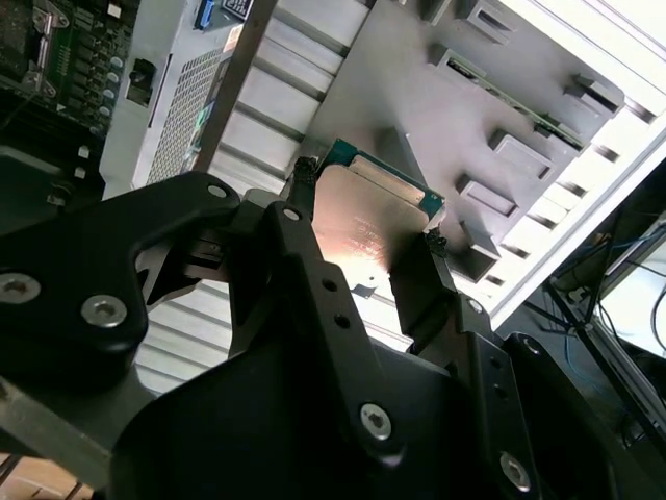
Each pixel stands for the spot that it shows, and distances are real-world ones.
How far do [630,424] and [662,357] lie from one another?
1.847 feet

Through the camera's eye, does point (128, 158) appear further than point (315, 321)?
Yes

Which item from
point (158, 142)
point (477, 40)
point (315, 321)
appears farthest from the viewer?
point (477, 40)

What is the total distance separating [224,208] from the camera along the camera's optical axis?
3.98 inches

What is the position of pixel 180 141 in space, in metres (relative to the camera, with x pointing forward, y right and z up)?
(0.279, -0.102, 0.073)

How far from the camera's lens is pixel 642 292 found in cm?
133.2

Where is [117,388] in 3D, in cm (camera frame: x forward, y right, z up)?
(6.4, -3.4, -2.2)

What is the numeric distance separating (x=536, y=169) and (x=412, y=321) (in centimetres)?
28.7

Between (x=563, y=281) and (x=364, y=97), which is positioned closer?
(x=364, y=97)

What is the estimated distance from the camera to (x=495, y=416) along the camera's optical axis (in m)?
0.08

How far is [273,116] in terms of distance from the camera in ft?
1.16

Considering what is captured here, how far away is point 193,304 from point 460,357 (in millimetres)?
416

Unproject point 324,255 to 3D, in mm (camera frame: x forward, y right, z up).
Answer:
(151, -3, -3)

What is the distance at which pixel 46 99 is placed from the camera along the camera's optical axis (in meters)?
0.33

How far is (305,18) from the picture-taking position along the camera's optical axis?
31.5 centimetres

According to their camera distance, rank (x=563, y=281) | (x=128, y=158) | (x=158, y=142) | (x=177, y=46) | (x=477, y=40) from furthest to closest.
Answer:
(x=563, y=281)
(x=477, y=40)
(x=158, y=142)
(x=128, y=158)
(x=177, y=46)

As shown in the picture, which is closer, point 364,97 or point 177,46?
point 177,46

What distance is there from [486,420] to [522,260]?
1.300 ft

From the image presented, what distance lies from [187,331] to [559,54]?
1.512 ft

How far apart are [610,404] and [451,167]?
6.475 ft

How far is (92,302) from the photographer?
0.208ft

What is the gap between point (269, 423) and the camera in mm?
62

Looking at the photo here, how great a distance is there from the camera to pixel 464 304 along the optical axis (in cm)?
11.8
